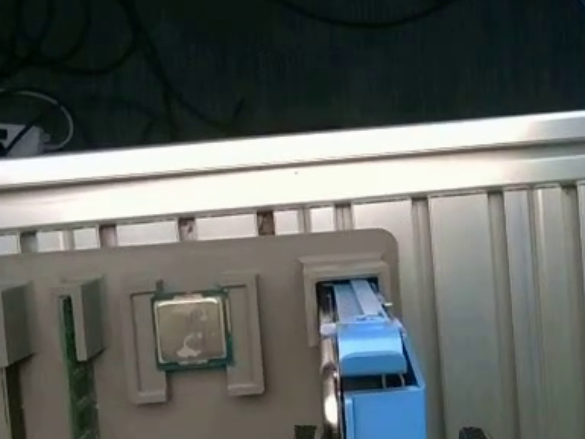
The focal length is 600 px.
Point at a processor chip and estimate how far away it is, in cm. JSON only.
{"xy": [190, 328], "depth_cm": 28.8}
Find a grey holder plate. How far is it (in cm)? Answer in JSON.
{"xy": [50, 262], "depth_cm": 29.5}
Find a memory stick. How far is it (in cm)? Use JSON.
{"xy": [81, 412], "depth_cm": 27.9}
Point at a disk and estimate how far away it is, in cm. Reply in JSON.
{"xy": [369, 380], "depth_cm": 15.4}
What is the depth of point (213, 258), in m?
0.30
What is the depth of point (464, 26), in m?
1.15
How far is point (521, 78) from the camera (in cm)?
116.4
